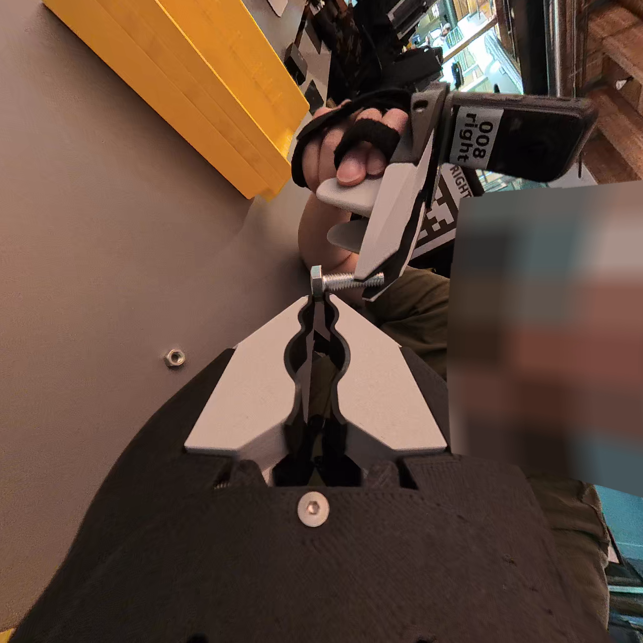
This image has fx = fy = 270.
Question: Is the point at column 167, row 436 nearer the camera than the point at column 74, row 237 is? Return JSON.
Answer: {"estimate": true}

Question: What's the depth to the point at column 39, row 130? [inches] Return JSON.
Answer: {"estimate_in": 9.4}

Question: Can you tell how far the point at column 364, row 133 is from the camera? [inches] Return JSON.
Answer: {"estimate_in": 6.0}

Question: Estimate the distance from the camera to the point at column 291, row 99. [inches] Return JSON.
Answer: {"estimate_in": 18.9}

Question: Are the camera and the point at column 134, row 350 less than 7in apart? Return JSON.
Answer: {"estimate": false}

